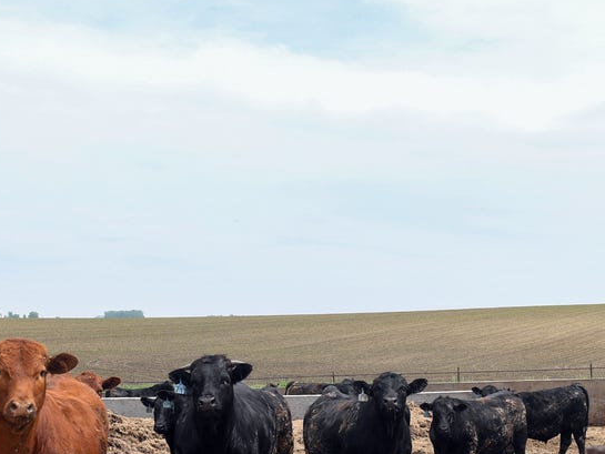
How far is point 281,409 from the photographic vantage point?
1382 cm

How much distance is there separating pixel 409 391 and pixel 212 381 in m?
2.82

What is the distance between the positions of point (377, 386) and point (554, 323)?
211ft

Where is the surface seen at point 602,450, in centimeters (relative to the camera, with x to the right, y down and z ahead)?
(93, 69, 315)

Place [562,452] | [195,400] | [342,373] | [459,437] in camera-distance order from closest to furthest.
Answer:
[195,400] < [459,437] < [562,452] < [342,373]

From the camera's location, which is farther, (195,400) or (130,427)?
(130,427)

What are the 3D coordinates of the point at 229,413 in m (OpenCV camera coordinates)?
(-0.73, 1.85, 10.00)

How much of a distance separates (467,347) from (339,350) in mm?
7932

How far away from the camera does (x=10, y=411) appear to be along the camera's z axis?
6.93 m

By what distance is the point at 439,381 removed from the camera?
43.7m

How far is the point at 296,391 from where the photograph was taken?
27.6 meters

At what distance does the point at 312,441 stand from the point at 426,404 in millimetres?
4154

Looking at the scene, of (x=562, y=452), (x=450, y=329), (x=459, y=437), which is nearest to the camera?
(x=459, y=437)

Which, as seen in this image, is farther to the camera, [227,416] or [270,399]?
[270,399]

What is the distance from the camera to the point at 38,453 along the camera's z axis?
7.48 metres

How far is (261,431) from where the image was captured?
34.8 feet

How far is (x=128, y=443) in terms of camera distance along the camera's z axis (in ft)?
55.7

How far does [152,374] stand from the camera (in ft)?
163

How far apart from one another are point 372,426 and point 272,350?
5274 cm

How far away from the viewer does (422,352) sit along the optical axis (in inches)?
2318

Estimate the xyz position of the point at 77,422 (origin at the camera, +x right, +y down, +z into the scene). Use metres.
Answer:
(-1.90, 1.65, 8.48)

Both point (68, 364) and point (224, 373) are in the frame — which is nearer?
point (68, 364)

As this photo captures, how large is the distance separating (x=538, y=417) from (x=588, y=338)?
44362 millimetres
